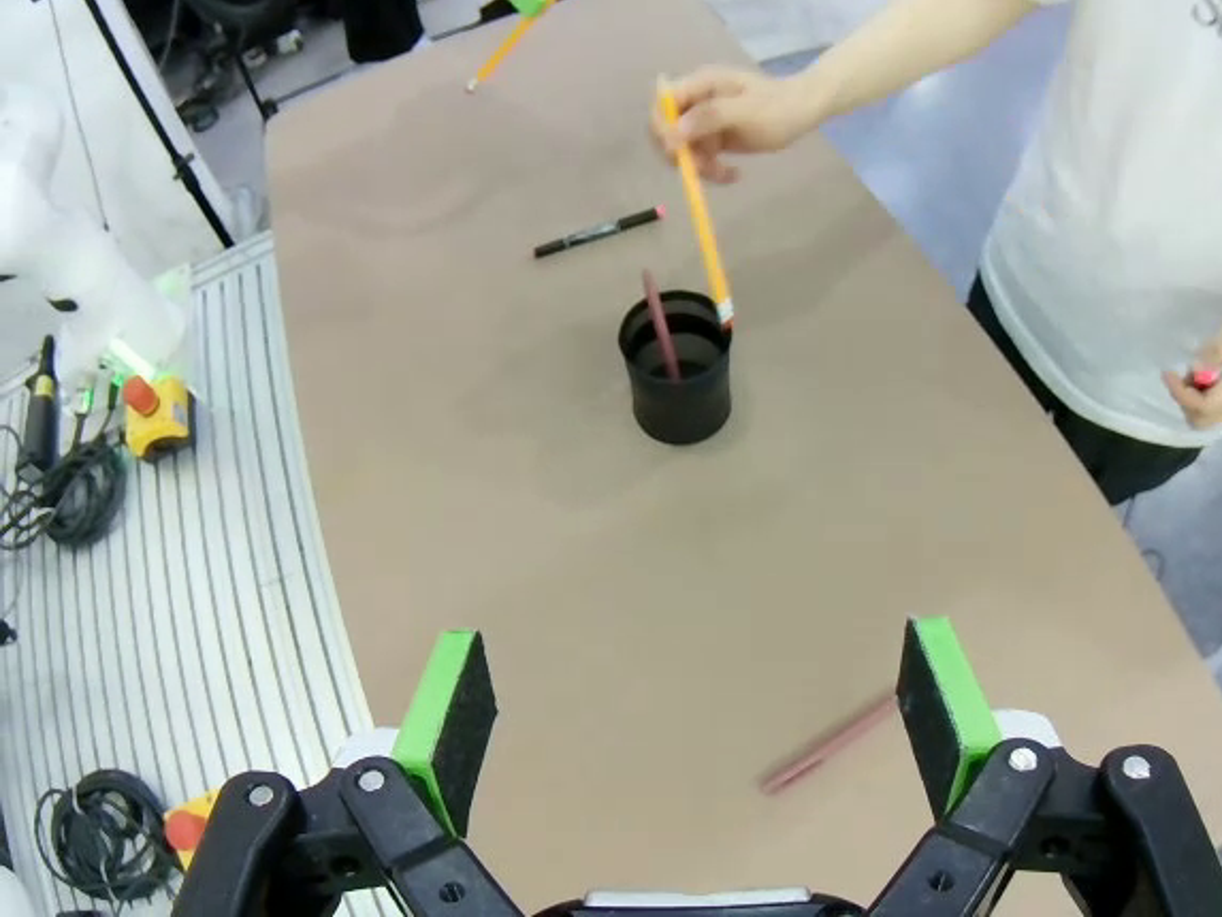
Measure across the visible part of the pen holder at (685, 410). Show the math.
Real size ≈ 11.9 cm
Edge pixels: (664, 292), (696, 440)
Size in the image = √((696 − 664)² + (440 − 292)²) = 151 px
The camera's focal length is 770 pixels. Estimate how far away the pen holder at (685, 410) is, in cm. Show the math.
Depth = focal length × real size ÷ size in the image = 770 × 11.9 ÷ 151 = 60.7 cm
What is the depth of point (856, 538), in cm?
57.8
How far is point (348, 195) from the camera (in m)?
0.798
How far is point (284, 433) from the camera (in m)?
0.811
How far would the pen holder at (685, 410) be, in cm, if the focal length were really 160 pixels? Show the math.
Depth = focal length × real size ÷ size in the image = 160 × 11.9 ÷ 151 = 12.6 cm
